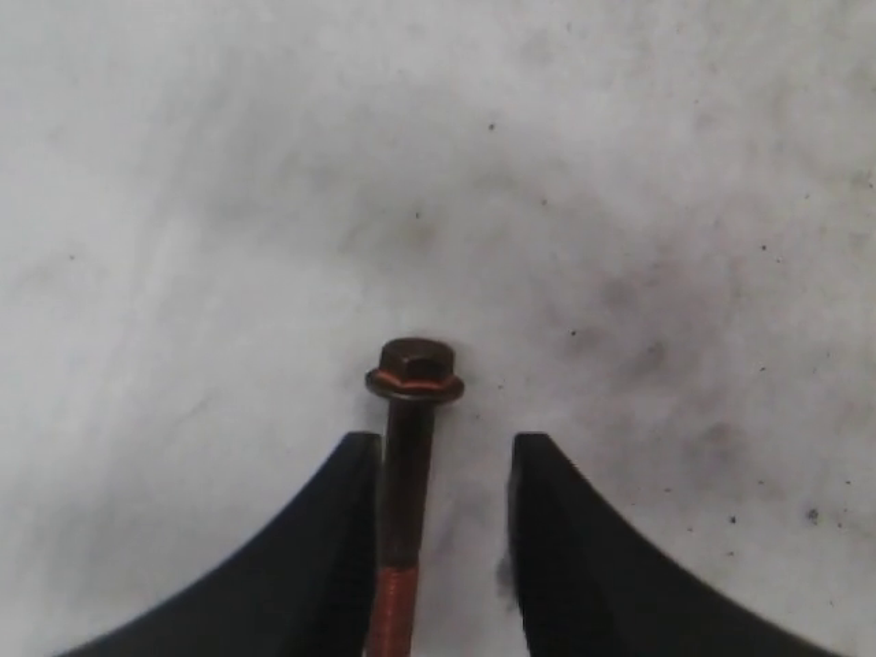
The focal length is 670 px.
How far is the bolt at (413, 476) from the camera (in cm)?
14.2
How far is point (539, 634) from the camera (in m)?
0.09
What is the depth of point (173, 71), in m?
0.13
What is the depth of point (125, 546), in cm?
13.7
